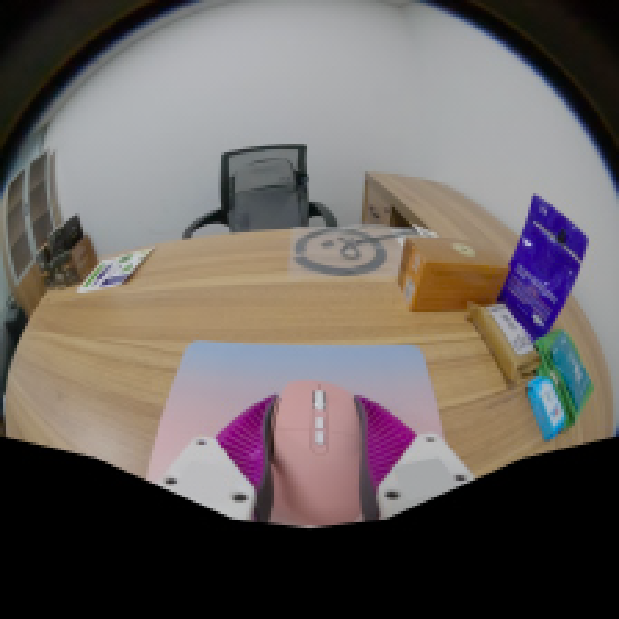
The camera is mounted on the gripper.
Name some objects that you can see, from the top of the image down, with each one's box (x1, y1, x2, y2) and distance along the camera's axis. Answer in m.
black office chair: [182, 144, 337, 238], 0.919 m
brown wooden box: [398, 238, 508, 312], 0.255 m
pink blue mouse pad: [146, 340, 442, 481], 0.220 m

